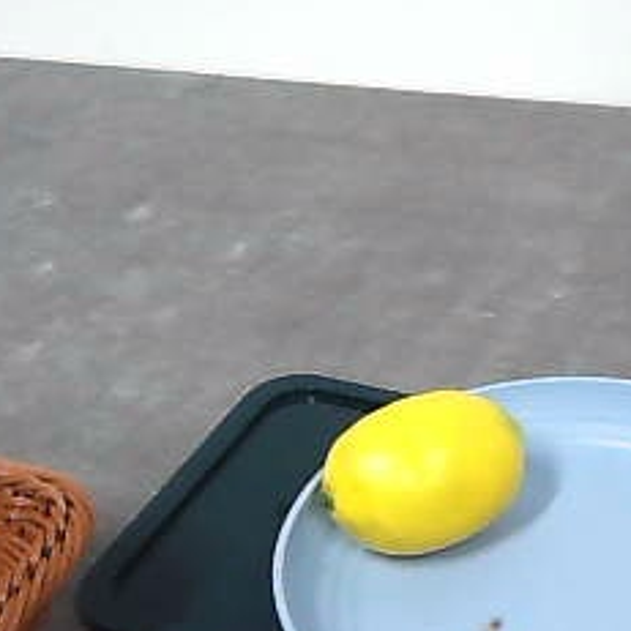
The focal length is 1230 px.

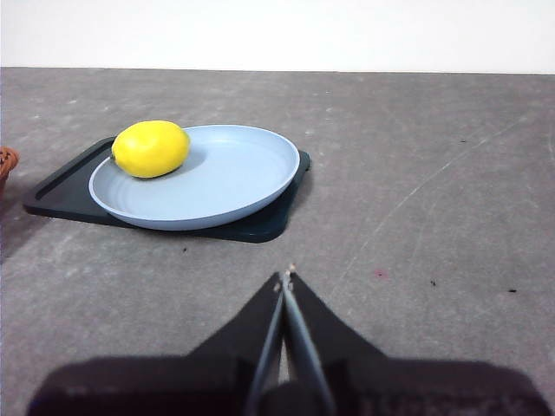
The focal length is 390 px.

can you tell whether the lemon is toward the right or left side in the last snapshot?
left

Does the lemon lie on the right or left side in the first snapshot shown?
right

